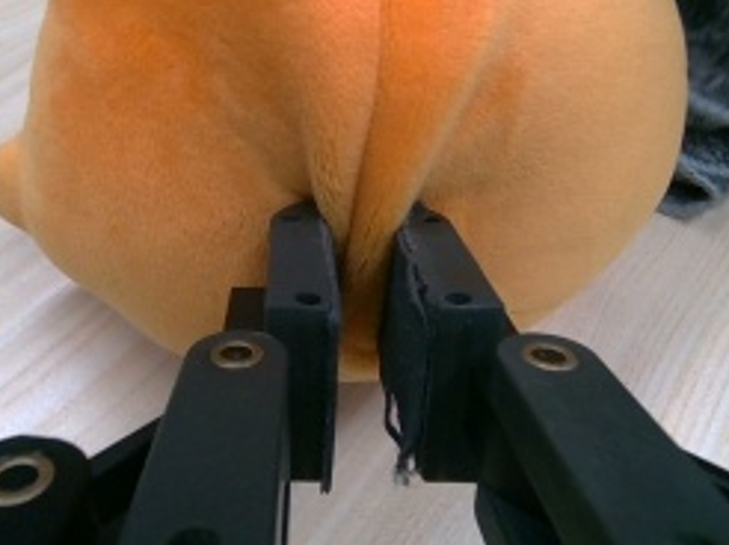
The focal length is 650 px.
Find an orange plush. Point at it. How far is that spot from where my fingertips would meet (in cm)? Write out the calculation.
Where the fingertips would meet: at (354, 268), depth: about 11.4 cm
Orange plush: at (371, 39), depth: about 10.2 cm
Ahead = object depth - fingertip depth = 10.2 - 11.4 = -1.2 cm
Right of the fingertips: about 0.2 cm
Down from the fingertips: about -3.7 cm
Distance = sqrt(ahead^2 + right^2 + down^2) = sqrt((-1.2)^2 + 0.2^2 + (-3.7)^2) = 3.9 cm
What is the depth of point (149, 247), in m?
0.108
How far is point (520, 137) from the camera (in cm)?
10.7
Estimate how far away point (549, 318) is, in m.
0.173
